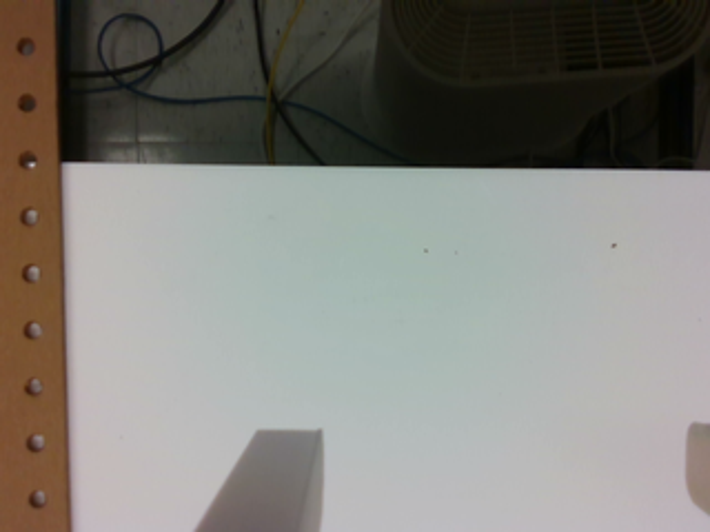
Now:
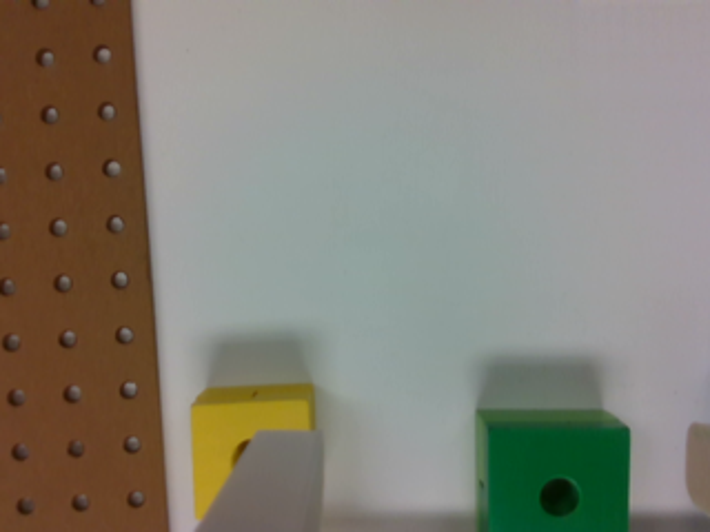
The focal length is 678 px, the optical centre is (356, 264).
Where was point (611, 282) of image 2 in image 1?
out of view
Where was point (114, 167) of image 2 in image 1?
out of view
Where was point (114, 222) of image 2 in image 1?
out of view
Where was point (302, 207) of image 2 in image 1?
out of view
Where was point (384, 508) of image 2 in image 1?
out of view
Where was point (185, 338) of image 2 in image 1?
out of view
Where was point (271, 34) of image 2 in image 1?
[206, 425]
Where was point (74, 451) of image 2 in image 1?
out of view
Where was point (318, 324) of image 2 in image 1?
out of view
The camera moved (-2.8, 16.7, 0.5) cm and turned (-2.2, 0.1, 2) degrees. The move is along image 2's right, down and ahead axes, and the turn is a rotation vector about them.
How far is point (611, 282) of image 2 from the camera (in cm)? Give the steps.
In image 1: out of view, so can't triangulate
Estimated depth ≈ 31.3 cm
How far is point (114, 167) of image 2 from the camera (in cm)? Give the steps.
In image 1: out of view, so can't triangulate
Estimated depth ≈ 30.8 cm
